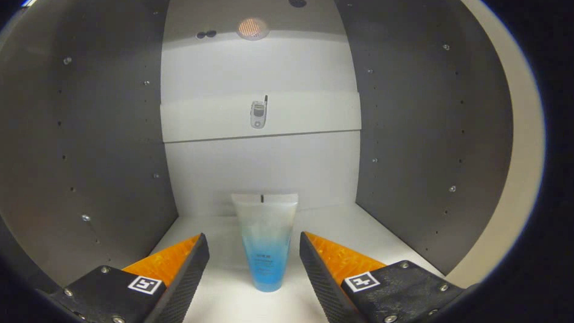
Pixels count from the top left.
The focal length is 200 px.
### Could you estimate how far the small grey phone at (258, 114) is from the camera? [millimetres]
about 313 mm

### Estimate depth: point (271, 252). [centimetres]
about 14.3 cm

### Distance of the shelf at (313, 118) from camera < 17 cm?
no

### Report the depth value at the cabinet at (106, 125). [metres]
about 0.146 m

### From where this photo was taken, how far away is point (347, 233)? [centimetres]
about 27.2 cm

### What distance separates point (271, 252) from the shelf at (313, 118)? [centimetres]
about 25.4 cm

